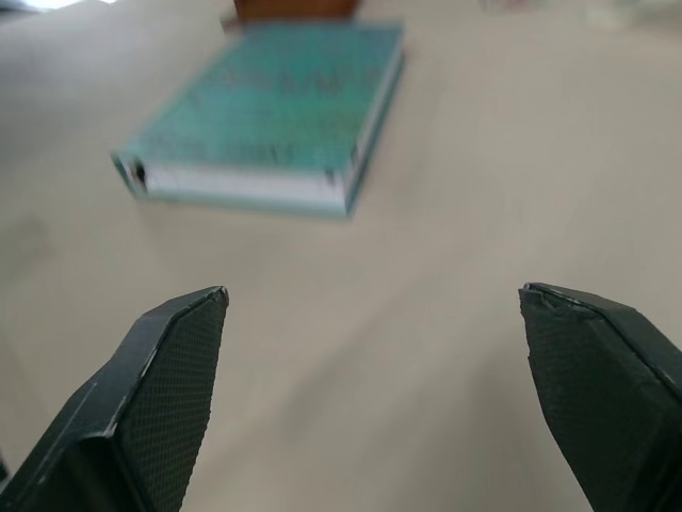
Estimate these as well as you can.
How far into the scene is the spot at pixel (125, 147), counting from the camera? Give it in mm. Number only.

271

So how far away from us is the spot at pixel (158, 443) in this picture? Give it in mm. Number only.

63

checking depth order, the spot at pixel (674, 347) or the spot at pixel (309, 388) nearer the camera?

spot at pixel (674, 347)

